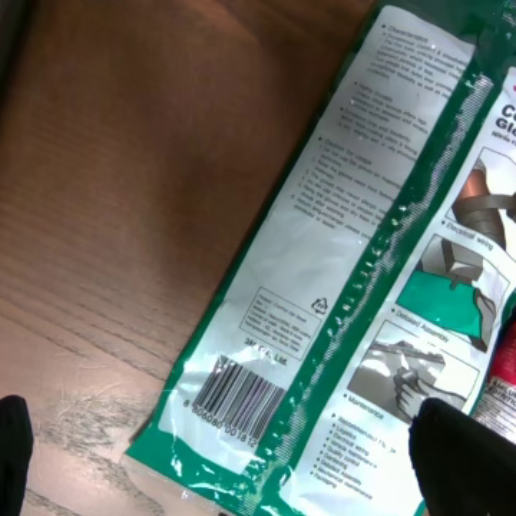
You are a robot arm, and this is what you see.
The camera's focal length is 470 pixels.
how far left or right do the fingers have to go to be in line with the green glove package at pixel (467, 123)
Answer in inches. I need to move sideways to line up with the green glove package at pixel (467, 123), and the move is 5 inches right.
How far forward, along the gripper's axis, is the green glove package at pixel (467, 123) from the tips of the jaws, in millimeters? The green glove package at pixel (467, 123) lies ahead of the gripper tips, along the gripper axis, by 160 millimeters.
